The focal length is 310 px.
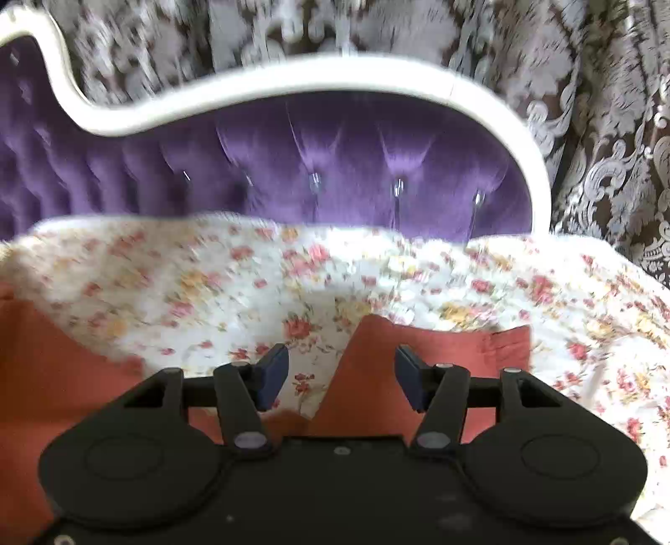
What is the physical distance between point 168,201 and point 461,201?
0.371m

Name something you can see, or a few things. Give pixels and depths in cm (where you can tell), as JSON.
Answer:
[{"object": "floral bedspread", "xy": [251, 285], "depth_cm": 27.8}, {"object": "pants", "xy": [377, 377]}]

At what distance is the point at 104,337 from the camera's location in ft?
0.694

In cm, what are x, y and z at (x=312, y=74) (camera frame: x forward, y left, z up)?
(29.5, 3.6, 22.4)

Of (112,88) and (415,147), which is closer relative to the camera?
(415,147)

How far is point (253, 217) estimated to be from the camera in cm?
35.6

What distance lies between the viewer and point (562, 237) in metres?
0.358

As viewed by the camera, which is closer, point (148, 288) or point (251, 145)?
point (148, 288)

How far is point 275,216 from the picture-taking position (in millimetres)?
354

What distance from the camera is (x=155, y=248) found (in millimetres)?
316

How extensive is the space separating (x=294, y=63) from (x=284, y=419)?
353mm

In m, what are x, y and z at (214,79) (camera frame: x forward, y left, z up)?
(0.311, 0.164, 0.247)

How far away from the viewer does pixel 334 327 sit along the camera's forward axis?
0.789ft

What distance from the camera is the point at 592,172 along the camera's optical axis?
30.8 centimetres

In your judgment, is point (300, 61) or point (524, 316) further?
point (300, 61)

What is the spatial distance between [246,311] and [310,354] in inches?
2.76

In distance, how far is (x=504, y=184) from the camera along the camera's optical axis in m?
0.320

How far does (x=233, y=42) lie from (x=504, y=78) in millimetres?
338
